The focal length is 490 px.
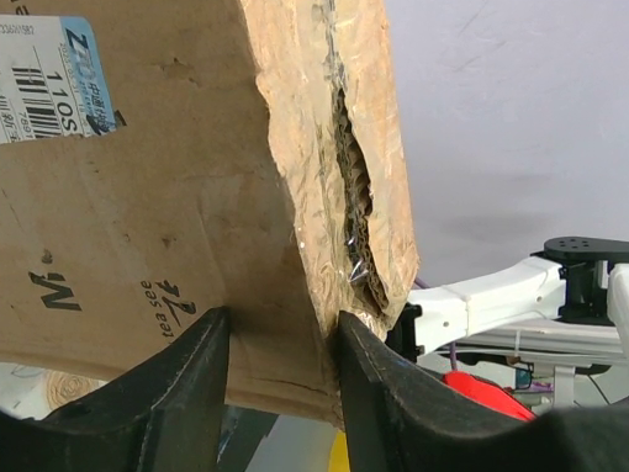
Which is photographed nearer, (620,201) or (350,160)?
(350,160)

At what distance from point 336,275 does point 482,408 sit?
0.230ft

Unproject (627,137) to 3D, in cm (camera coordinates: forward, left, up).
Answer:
(61.3, -38.1, 12.0)

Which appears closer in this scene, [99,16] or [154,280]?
[99,16]

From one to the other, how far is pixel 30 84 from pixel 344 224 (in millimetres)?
94

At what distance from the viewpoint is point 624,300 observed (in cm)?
45.8

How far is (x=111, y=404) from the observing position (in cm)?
7.3

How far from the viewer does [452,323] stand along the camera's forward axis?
51.3 centimetres

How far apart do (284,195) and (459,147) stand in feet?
2.03

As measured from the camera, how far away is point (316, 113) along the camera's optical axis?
12.6cm

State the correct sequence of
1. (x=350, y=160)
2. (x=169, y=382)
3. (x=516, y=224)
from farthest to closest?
1. (x=516, y=224)
2. (x=350, y=160)
3. (x=169, y=382)

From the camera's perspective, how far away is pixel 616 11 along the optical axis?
553mm

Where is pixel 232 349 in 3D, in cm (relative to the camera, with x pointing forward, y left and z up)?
(15.1, 2.6, -3.6)

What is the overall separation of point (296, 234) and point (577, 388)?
852 mm

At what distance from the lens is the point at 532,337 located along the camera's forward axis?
0.80 m

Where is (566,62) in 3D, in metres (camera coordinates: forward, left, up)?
(0.592, -0.296, 0.204)

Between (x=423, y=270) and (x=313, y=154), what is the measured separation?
2.356ft

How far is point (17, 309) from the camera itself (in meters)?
0.19

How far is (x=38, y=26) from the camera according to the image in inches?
4.48

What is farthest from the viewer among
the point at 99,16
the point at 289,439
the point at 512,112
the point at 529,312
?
the point at 512,112

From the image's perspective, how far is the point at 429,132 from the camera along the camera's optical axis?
0.69 m

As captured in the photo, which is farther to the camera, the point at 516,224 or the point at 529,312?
the point at 516,224

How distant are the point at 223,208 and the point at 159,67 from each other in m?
0.04
